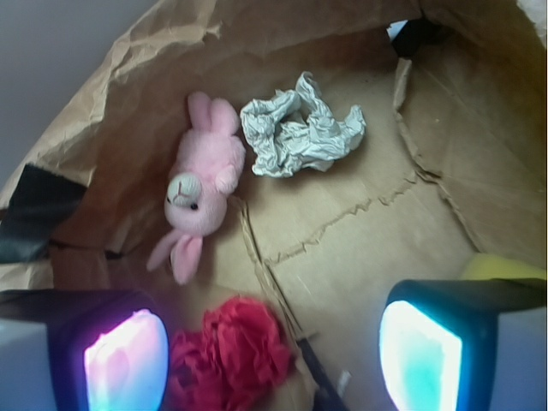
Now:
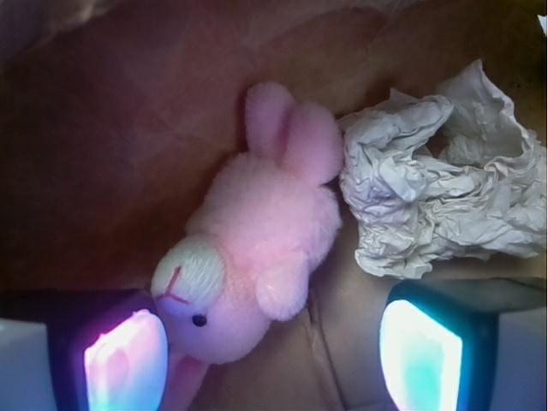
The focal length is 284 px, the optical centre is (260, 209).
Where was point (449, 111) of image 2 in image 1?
[292, 97]
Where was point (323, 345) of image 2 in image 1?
[249, 222]
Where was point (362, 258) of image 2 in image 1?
[256, 168]
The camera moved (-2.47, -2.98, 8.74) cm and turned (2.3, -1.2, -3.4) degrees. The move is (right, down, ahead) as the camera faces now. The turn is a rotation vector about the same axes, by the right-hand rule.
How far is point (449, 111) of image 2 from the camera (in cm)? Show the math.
Match in image 1: (292, 97)
Lens distortion: too large to triangulate
Estimated depth ~ 7.1 cm
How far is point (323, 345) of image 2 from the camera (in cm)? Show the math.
Match in image 1: (249, 222)
Lens distortion: small
Without the rotation = (249, 222) rotated by (-2.3, 1.2, 3.4) degrees = (254, 233)
Disparity in y = 233 - 345 = -112 px
Pixels from centre = 233 - 209 = 24 px
Depth = (focal length * move down - pixels from centre * move ahead) / disparity = (284 * (-2.98) - 24 * 8.74) / (-112) = (-846.32 - 209.76) / (-112) = -1056.08 / (-112) = 9.4 cm
